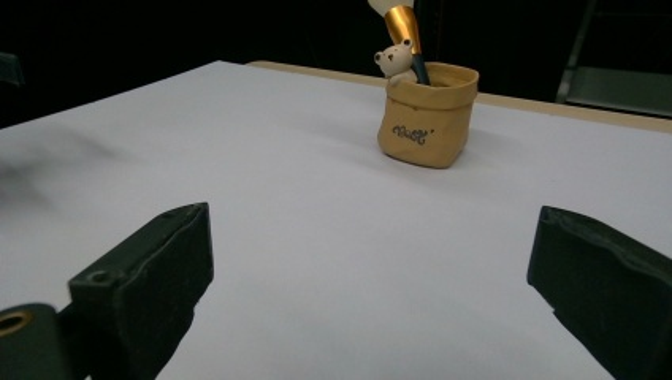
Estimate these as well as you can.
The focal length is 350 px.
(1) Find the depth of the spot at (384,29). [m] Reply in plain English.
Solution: The distance between the lens and the spot at (384,29) is 1.333 meters.
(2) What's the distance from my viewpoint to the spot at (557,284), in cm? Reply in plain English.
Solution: The distance from the camera to the spot at (557,284) is 8.0 centimeters.
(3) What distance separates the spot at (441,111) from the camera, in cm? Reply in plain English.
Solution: The range from the camera to the spot at (441,111) is 28.1 centimeters.
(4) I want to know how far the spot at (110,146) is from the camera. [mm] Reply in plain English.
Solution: The estimated depth of the spot at (110,146) from the camera is 405 millimeters.
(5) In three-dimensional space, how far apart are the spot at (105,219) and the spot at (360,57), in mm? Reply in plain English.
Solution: The direct distance between the spot at (105,219) and the spot at (360,57) works out to 1333 millimeters.
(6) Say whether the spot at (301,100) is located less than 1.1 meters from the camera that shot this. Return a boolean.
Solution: True
